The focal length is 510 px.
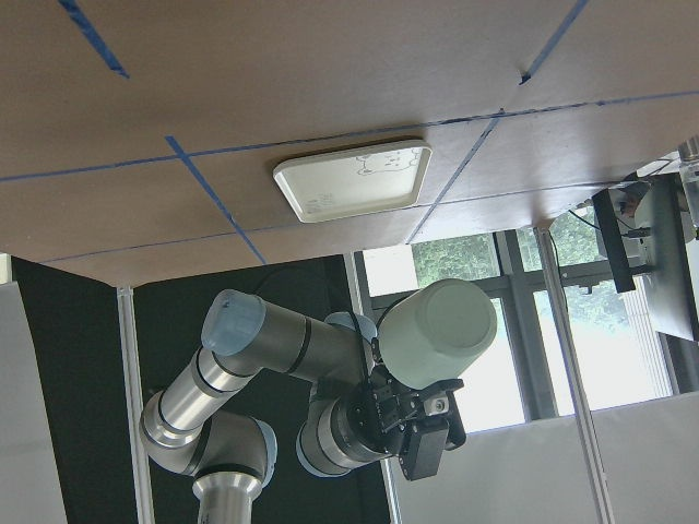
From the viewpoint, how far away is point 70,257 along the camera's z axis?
100.0cm

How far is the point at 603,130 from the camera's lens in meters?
0.760

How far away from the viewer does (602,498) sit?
128.9cm

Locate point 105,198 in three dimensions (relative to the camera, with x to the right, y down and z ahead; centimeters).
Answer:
(-34.4, -9.4, 71.4)

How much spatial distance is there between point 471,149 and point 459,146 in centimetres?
2.8

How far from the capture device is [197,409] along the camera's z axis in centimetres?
73.1

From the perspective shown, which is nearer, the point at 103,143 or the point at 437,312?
the point at 437,312

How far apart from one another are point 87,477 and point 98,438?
0.523 feet

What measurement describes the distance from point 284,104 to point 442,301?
0.260m

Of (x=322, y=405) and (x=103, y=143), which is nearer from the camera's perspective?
(x=103, y=143)

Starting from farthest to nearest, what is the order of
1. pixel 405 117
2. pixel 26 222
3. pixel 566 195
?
1. pixel 566 195
2. pixel 26 222
3. pixel 405 117

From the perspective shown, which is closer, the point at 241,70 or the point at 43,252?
the point at 241,70

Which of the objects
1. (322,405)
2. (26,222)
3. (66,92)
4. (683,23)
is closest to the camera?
(66,92)

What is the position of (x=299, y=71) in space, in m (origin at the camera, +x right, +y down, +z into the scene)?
(-0.047, -0.180, 0.472)

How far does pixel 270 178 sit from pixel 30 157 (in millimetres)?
297

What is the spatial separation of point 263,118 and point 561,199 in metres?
0.859

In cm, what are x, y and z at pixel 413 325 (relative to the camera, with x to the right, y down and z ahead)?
(6.1, 5.8, 48.6)

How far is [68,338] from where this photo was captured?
208.4cm

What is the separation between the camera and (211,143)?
59.2 cm

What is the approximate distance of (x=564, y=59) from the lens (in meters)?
0.526

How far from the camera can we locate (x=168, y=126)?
535 mm

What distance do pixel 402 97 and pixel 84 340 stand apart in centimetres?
197.7

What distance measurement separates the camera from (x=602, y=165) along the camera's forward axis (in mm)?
951
